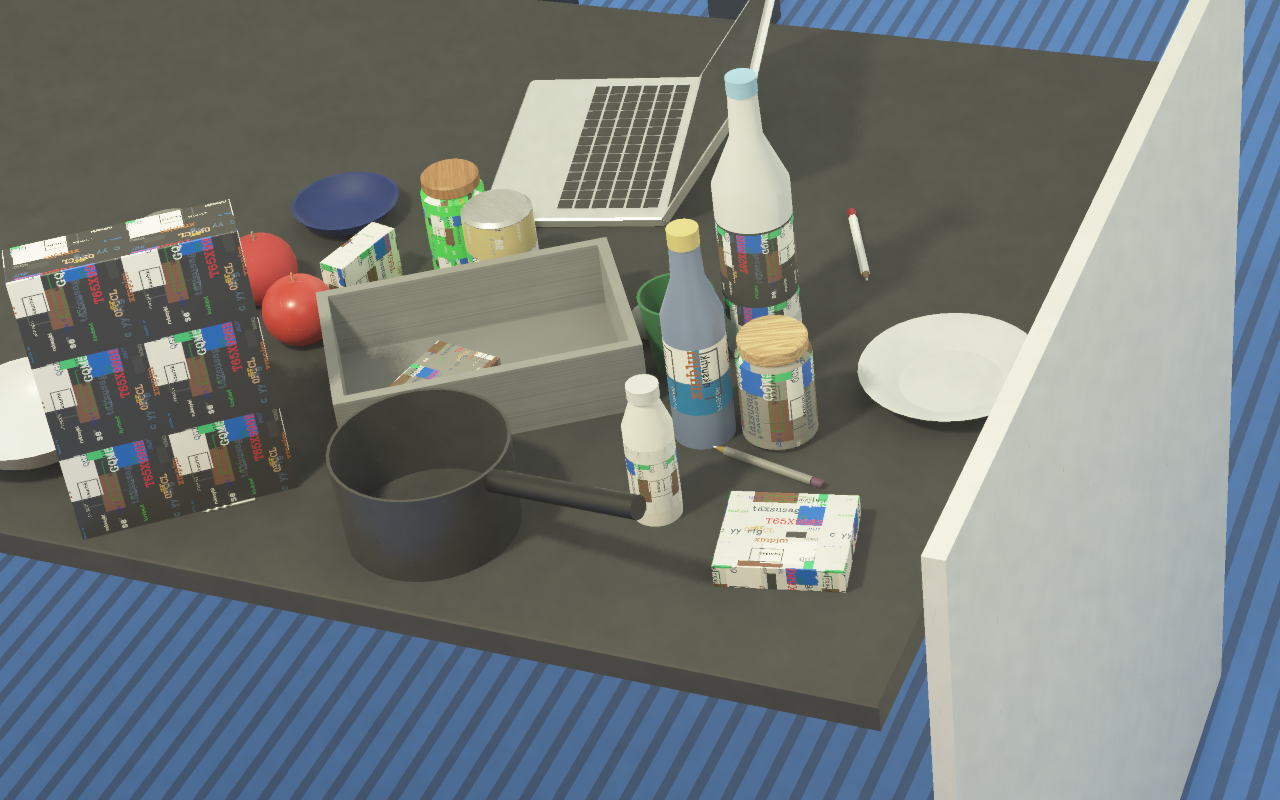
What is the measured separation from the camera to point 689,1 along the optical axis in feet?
17.02

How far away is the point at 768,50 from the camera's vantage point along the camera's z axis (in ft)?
10.05

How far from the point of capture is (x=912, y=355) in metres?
2.53

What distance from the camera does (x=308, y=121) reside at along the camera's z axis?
119.87 inches

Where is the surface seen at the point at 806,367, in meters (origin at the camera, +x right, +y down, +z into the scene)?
(0.154, -0.030, 2.390)

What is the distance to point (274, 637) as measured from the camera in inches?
147.26

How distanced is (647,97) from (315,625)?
113.5 cm

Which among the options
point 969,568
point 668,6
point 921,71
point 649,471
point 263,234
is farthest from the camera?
point 668,6

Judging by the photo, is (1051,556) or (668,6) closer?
(1051,556)

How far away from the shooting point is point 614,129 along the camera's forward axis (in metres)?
2.93

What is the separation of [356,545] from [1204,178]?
104.9 centimetres

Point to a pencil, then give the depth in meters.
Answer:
(858, 243), 2.693 meters

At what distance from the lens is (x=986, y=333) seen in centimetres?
252.9

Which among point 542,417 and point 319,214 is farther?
point 319,214

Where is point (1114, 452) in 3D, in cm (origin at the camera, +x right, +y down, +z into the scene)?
(47.1, 5.2, 256.2)

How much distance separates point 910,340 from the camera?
253.6 centimetres

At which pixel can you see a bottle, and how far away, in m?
[753,216], 2.456 m

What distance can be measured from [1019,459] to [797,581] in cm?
22.8

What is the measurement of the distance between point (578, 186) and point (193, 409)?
61.6 cm
